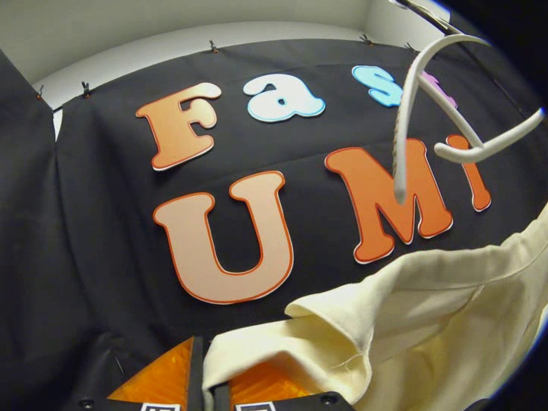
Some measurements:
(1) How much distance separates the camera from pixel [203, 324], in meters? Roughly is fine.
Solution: Its depth is about 0.49 meters.
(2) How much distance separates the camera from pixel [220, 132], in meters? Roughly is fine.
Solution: Its depth is about 0.61 meters.
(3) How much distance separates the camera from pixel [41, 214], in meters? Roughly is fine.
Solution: Its depth is about 0.42 meters.
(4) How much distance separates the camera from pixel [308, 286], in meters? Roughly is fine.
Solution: Its depth is about 0.50 meters.
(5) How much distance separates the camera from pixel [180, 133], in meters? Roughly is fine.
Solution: Its depth is about 0.61 meters.
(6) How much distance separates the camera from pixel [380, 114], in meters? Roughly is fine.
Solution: Its depth is about 0.64 meters.
